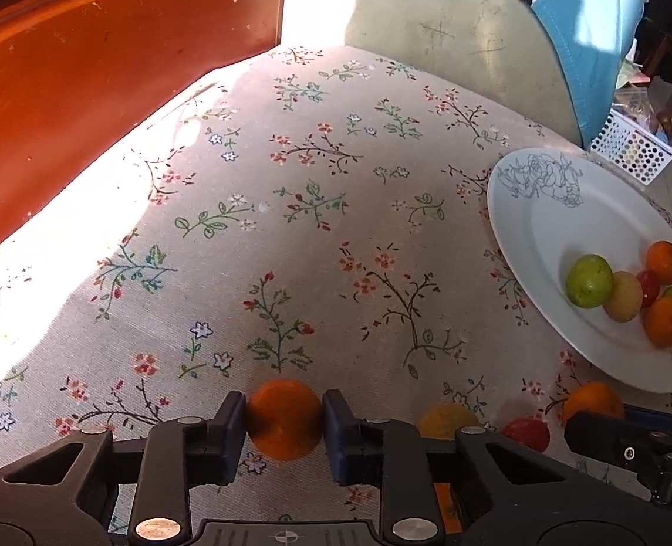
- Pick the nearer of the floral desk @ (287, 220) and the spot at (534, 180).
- The floral desk @ (287, 220).
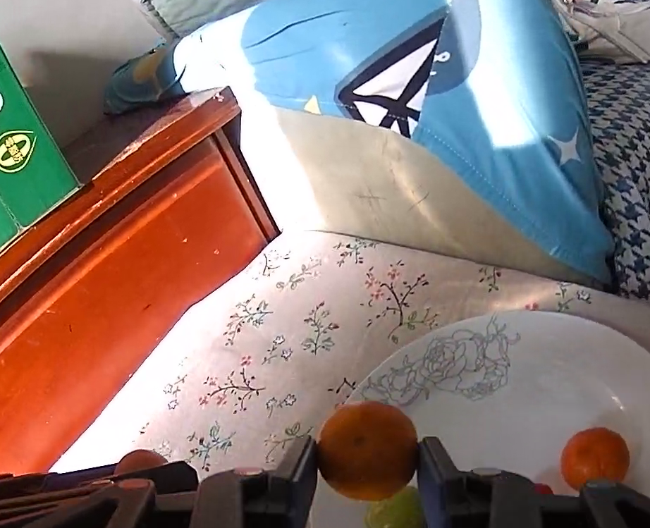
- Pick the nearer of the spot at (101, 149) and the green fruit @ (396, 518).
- The green fruit @ (396, 518).
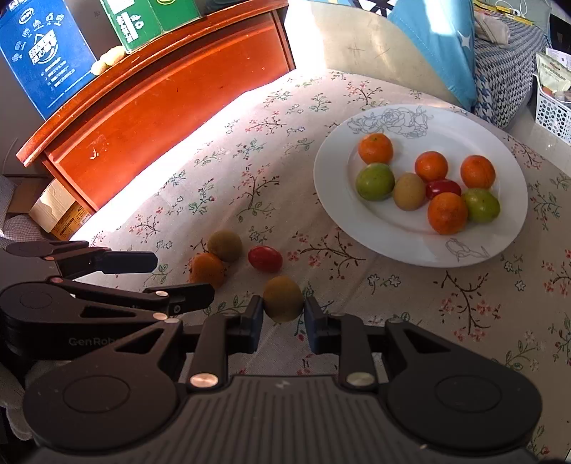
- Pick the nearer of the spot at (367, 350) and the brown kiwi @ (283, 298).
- The spot at (367, 350).
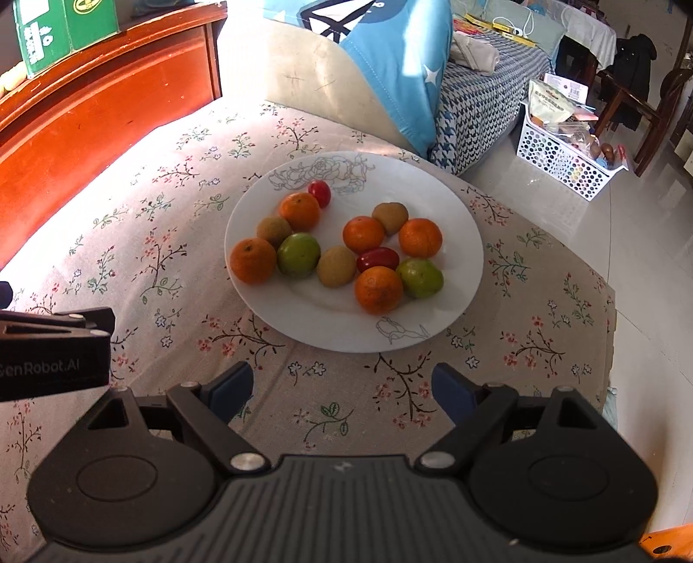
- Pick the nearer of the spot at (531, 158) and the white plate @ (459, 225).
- The white plate @ (459, 225).
